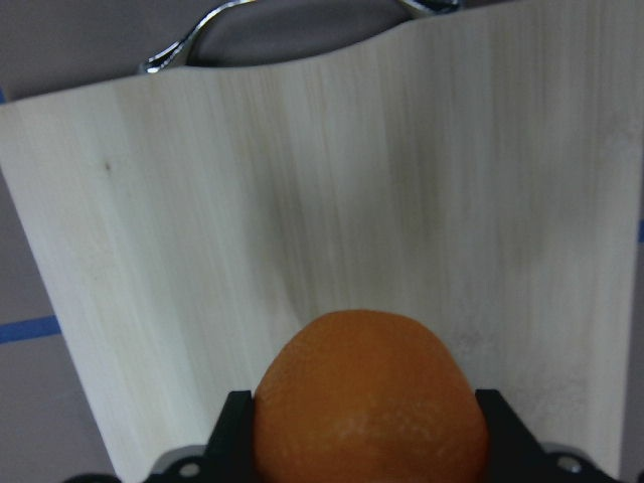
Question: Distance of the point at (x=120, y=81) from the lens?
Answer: Around 0.191 m.

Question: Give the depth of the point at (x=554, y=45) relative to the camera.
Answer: The camera is 0.193 m from the point at (x=554, y=45).

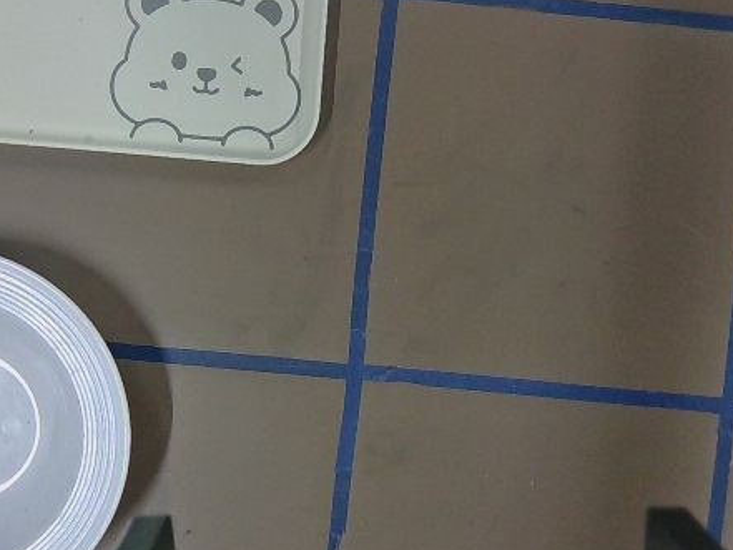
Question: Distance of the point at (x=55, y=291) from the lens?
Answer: Around 0.445 m.

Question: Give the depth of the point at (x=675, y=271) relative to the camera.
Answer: The camera is 0.493 m from the point at (x=675, y=271).

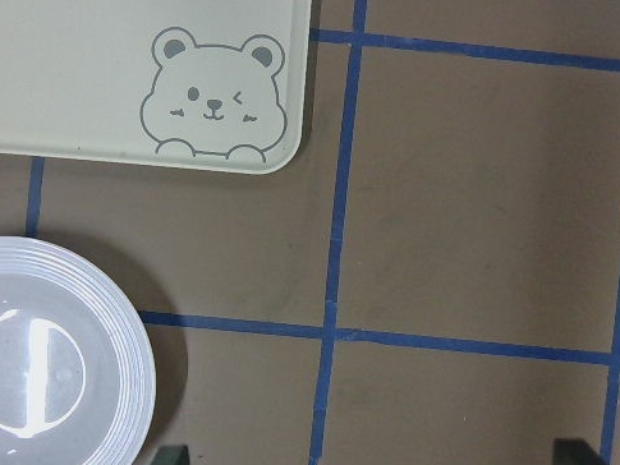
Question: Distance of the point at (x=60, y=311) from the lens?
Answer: Around 0.472 m.

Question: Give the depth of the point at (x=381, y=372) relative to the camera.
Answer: The camera is 0.486 m from the point at (x=381, y=372).

